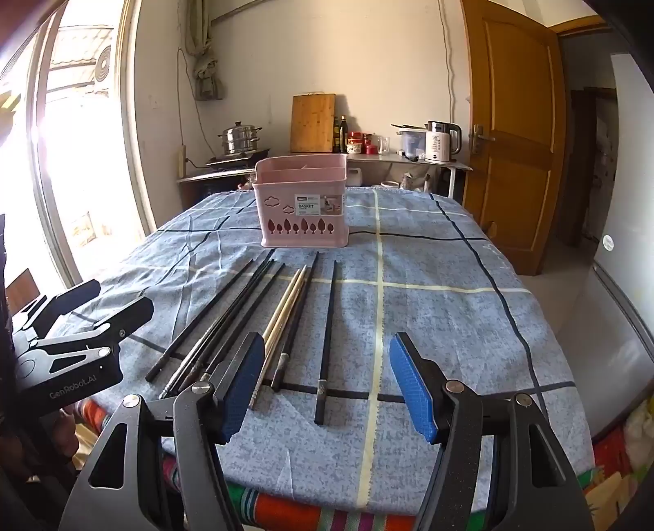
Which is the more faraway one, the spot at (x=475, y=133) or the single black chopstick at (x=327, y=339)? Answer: the spot at (x=475, y=133)
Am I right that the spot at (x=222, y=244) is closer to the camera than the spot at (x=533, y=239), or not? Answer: yes
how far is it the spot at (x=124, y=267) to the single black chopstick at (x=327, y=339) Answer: 43.9 centimeters
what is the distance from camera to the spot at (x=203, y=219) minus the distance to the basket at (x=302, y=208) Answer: 17.6 centimeters
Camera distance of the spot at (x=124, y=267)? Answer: 38.6 centimeters
